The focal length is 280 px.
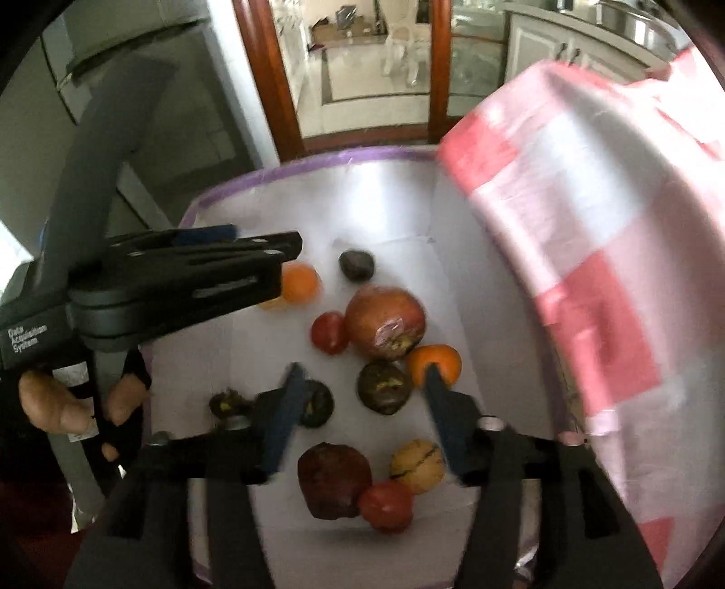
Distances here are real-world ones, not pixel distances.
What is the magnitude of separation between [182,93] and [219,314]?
1.21 m

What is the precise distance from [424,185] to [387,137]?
3.881ft

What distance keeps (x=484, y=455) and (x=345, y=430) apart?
17.7cm

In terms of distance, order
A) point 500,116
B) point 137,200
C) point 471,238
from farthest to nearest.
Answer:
point 137,200, point 471,238, point 500,116

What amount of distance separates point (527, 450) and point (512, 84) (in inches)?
6.17

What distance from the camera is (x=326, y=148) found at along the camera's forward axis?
119.3 centimetres

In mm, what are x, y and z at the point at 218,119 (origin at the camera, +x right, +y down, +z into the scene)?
(-613, -760, 872)

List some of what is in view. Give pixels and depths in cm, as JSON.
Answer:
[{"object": "big reddish pomegranate", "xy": [385, 323], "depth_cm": 20.5}, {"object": "dark fruit", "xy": [384, 386], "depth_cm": 20.7}]

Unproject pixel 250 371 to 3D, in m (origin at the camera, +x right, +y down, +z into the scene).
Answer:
(-0.110, 0.069, 0.249)

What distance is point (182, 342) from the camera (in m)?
0.19

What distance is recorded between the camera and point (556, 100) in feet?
0.25

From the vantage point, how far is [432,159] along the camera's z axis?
224 millimetres

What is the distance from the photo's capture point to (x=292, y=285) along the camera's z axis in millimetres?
245

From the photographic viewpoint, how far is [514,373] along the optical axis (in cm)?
16.3

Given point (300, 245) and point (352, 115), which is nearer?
point (300, 245)

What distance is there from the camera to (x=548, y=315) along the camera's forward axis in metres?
0.09

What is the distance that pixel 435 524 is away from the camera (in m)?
0.17

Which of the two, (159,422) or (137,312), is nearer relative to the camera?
(137,312)
